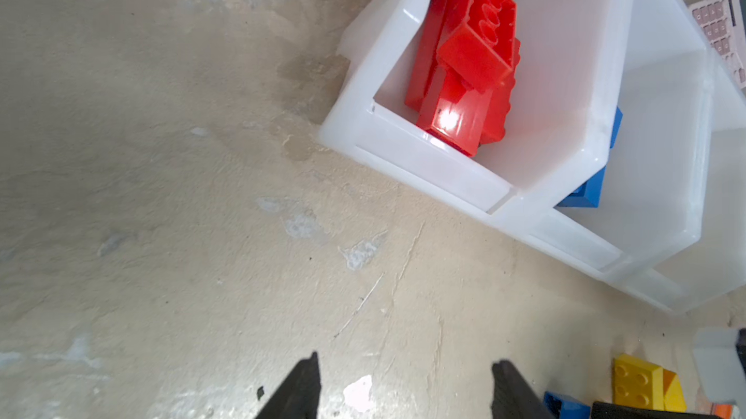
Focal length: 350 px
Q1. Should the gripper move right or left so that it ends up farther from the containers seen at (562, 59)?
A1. left

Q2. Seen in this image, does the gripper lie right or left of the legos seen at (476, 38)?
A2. left

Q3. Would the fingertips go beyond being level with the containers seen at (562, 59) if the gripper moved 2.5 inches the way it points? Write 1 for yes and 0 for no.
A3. 0

